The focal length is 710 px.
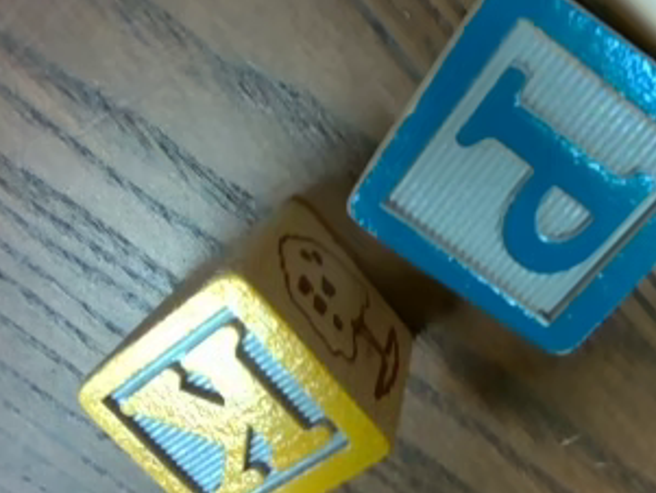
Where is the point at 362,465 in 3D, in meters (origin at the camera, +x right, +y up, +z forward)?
(0.004, -0.027, 0.085)

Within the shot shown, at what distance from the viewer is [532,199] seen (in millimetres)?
71

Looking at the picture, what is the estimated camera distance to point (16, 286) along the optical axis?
0.123 metres

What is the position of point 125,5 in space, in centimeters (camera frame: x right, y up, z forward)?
(-2.8, 3.3, 10.3)

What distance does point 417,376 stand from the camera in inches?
4.48

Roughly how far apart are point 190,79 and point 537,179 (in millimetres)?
56

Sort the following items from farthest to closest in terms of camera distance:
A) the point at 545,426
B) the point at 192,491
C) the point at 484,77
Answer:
the point at 545,426 > the point at 192,491 > the point at 484,77

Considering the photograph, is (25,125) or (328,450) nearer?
(328,450)

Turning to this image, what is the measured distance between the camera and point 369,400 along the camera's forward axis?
86 millimetres

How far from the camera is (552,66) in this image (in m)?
0.066

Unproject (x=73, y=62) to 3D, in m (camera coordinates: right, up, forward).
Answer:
(-0.037, 0.026, 0.107)

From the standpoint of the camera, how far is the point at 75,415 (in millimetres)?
130

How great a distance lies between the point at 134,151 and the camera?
0.361ft

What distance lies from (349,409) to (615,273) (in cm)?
3.4

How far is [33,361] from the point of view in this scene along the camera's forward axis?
127 millimetres

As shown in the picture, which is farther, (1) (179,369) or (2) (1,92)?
(2) (1,92)

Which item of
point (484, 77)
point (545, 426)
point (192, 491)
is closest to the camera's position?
point (484, 77)

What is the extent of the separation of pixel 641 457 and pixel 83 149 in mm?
101

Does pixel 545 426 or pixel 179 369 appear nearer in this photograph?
pixel 179 369

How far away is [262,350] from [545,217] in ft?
0.116

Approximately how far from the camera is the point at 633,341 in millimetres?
105

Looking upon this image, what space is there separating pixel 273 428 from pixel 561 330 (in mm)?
36
